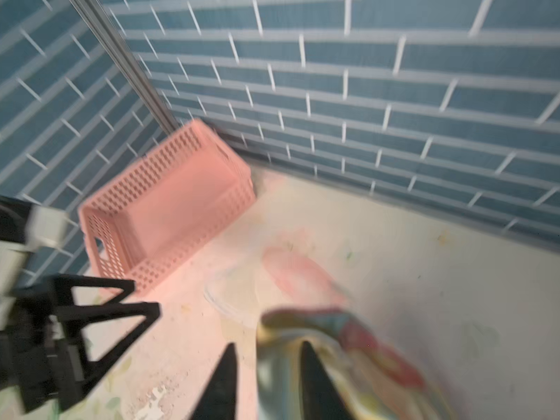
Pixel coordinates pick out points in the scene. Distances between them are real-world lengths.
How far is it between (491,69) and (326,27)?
18.2cm

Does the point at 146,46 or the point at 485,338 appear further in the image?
the point at 146,46

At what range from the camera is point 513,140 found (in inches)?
12.11

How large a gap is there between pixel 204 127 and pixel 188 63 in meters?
0.130

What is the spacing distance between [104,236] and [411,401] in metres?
0.621

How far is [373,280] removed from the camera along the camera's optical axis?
15.99 inches

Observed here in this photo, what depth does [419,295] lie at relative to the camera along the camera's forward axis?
0.383m

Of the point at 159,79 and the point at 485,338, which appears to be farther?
the point at 159,79

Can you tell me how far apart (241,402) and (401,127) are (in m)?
0.451

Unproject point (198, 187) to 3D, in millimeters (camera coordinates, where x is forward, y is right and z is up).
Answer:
(579, -204, 50)

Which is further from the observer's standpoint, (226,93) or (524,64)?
(226,93)

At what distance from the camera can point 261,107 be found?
1.547 feet

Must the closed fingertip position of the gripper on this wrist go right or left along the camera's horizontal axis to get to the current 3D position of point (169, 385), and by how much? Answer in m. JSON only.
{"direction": "left", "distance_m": 0.177}

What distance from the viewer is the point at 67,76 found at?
45.2cm

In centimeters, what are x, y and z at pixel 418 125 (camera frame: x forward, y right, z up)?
(34.9, 19.2, 10.9)

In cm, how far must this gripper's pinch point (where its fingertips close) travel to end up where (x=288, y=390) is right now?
32.2

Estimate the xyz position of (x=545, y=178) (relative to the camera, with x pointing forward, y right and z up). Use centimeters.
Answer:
(32.4, 33.4, 3.7)

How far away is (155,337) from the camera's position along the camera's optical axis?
417 mm

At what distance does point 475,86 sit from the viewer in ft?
0.930

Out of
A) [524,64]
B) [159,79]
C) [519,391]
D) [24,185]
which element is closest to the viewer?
[524,64]

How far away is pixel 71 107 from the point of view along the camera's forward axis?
469 millimetres

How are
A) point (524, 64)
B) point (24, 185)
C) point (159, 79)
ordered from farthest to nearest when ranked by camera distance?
point (159, 79), point (24, 185), point (524, 64)

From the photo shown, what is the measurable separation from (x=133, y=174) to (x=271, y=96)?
0.372m

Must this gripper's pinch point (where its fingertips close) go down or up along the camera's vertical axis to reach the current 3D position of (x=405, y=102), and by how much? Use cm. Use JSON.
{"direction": "up", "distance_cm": 18.7}

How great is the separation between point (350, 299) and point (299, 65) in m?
0.352

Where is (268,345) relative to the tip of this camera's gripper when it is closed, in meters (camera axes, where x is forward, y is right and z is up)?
(0.288, -0.013, -0.155)

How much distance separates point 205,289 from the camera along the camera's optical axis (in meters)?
0.448
